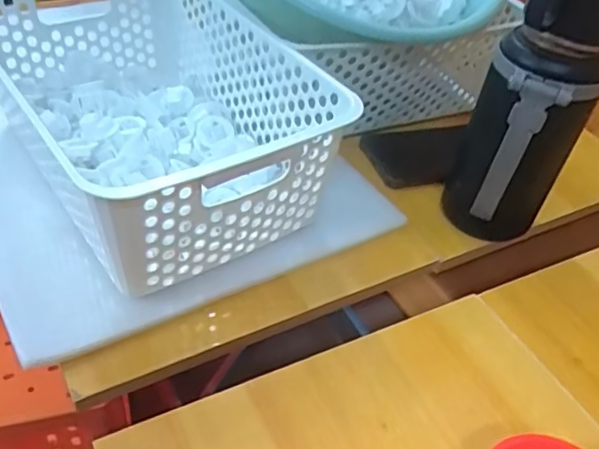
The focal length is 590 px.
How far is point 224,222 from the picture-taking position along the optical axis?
15.79 inches

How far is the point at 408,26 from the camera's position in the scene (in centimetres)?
52.9

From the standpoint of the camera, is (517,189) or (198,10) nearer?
(517,189)

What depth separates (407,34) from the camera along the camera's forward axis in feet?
1.720

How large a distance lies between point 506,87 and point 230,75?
246mm

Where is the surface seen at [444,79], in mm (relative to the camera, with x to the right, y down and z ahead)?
(147, -147, 608)

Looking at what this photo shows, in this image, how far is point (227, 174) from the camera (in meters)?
0.359

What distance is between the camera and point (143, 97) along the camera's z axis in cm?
54.7

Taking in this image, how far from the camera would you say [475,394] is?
1.321 feet

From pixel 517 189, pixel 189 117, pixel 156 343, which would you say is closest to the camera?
pixel 156 343

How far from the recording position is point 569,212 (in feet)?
1.869

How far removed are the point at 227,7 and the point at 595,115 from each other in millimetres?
423

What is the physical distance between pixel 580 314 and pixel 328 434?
22.6 centimetres

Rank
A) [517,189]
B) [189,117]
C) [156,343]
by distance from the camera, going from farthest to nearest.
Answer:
[189,117], [517,189], [156,343]

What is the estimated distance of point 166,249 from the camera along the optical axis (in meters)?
0.387

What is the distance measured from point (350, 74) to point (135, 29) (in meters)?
0.226

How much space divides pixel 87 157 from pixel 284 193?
17.4 centimetres

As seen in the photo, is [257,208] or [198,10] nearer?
[257,208]

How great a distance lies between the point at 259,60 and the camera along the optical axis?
514 mm

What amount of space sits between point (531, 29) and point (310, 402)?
0.968 ft

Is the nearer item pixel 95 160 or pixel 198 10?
pixel 95 160

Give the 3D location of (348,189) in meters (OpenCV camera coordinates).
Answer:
(0.043, -0.031, 0.528)

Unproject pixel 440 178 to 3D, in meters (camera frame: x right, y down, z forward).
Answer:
(0.132, -0.043, 0.559)
